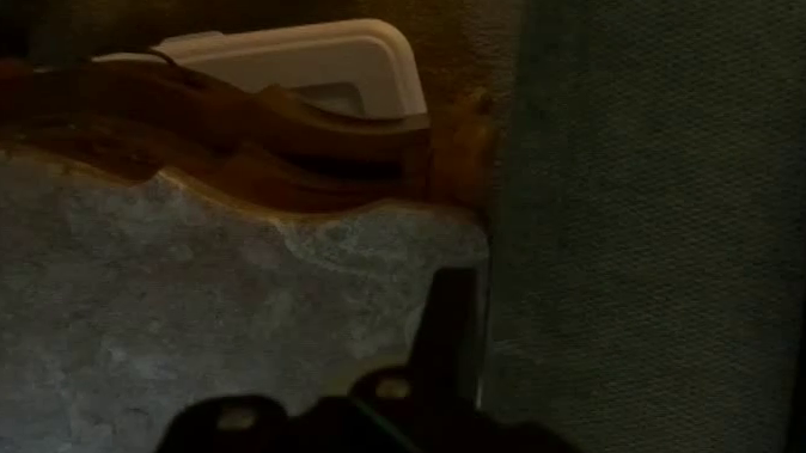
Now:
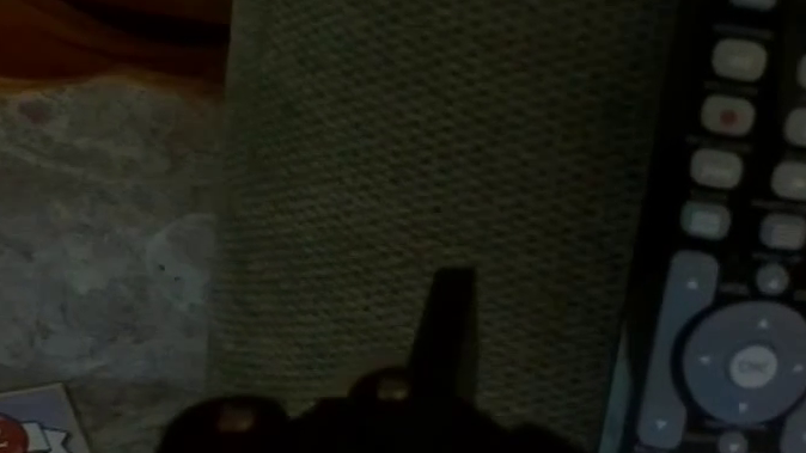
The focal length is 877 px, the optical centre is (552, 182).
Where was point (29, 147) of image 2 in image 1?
[330, 259]
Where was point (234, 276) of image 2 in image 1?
[546, 315]
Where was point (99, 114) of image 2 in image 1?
[379, 232]
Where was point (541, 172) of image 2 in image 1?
[749, 231]
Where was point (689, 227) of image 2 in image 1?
out of view
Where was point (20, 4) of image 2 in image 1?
[256, 161]
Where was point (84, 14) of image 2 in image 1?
[297, 165]
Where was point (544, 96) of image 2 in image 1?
[749, 191]
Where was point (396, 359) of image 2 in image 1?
[667, 347]
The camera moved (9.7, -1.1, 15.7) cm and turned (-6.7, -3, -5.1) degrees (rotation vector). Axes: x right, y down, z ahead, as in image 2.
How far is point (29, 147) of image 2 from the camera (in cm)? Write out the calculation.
In image 1: (330, 259)
Lens distortion: small
With the camera's turn undone = (330, 259) rotated by (6.7, 3, 5.1) degrees = (377, 138)
Disparity in x = 377 − 29 = 348 px
Pixels from centre = 377 − 552 = -175 px
Depth = (focal length × move right − pixels from centre × move ahead) / disparity = (877 × 9.7 − (-175) × 15.7) / 348 = (8506.9 − (-2747.5)) / 348 = 11254.4 / 348 = 32.3 cm
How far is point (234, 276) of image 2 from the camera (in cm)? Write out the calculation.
In image 1: (546, 315)
Lens distortion: small
With the camera's turn undone = (546, 315) rotated by (6.7, 3, 5.1) degrees = (585, 213)
Disparity in x = 585 − 234 = 351 px
Pixels from centre = 585 − 552 = 33 px
Depth = (focal length × move right − pixels from centre × move ahead) / disparity = (877 × 9.7 − 33 × 15.7) / 351 = (8506.9 − 518.1) / 351 = 7988.8 / 351 = 22.8 cm
